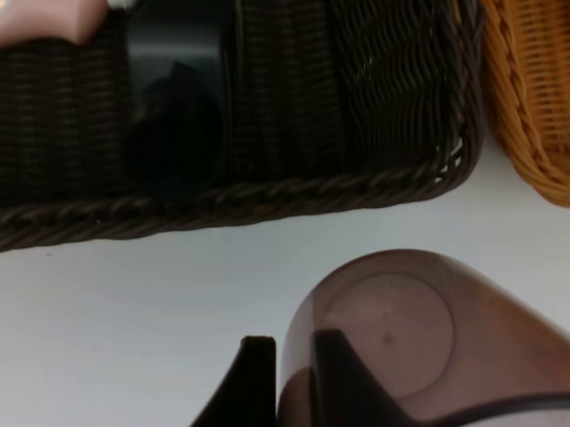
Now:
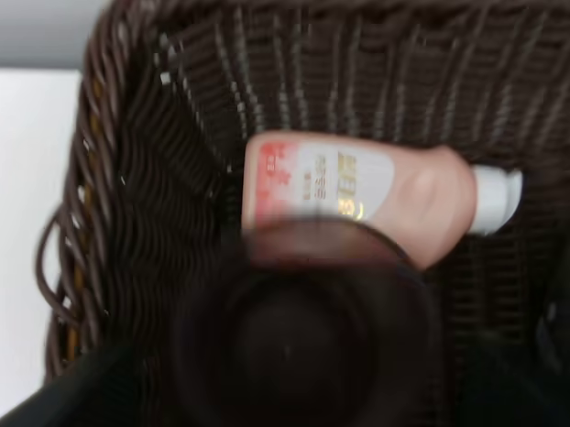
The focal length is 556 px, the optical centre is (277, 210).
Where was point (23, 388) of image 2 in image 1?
out of view
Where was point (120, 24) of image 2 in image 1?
out of view
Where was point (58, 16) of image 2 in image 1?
out of view
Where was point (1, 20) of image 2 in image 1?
out of view
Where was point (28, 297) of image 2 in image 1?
out of view
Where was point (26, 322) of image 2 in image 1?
out of view
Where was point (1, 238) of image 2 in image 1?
out of view
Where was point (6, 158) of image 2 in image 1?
out of view
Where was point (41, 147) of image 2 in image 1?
out of view
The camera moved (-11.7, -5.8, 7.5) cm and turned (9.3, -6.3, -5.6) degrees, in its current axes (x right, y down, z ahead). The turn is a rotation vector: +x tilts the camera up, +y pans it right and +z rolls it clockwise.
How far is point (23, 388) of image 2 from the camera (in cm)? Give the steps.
In image 1: out of view, so can't triangulate
Depth by eye: about 23.9 cm
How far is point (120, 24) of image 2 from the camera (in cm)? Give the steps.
In image 1: out of view, so can't triangulate
Depth by eye: about 19.1 cm
